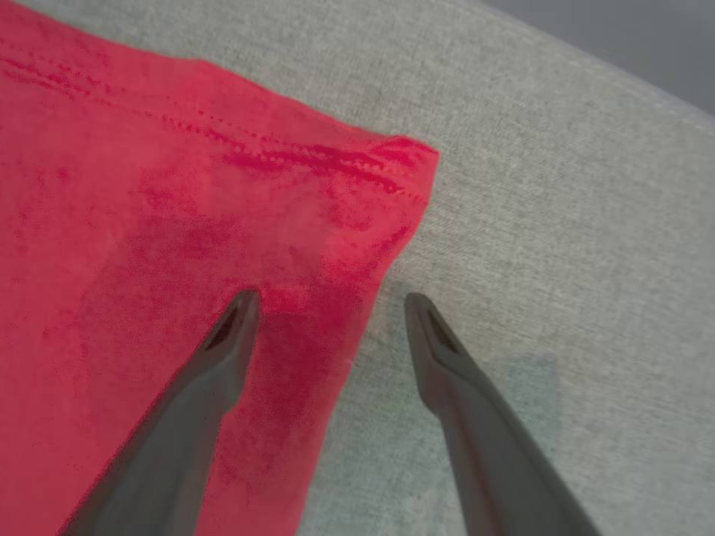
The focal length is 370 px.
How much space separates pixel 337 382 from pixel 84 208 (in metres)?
0.100

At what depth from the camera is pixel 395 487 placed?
13.9 cm

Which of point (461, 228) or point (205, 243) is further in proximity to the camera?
point (461, 228)

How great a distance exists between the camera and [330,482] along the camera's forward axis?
134mm

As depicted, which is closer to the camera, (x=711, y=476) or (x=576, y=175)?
(x=576, y=175)

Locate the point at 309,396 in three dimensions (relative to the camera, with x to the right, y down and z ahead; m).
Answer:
(-0.016, 0.042, 0.118)

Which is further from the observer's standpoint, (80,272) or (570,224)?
(570,224)

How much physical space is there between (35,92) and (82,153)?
0.025m

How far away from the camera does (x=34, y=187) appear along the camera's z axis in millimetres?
101

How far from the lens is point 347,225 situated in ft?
0.377

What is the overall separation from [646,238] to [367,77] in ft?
0.423

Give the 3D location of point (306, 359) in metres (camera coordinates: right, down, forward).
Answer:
(-0.017, 0.030, 0.116)

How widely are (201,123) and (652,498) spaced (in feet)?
0.780

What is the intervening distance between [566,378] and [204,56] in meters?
0.178

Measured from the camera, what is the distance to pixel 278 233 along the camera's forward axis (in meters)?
0.117

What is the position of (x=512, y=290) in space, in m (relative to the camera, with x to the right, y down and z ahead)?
(0.058, 0.009, 0.145)

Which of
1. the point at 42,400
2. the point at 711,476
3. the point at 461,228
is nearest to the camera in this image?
the point at 42,400

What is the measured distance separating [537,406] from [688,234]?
9.7 cm

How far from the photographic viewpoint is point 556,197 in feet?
0.489

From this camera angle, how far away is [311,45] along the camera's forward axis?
0.129 metres

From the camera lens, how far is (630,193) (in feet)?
0.511

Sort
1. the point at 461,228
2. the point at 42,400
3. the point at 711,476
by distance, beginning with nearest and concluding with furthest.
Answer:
the point at 42,400 < the point at 461,228 < the point at 711,476

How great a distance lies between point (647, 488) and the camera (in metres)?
0.165
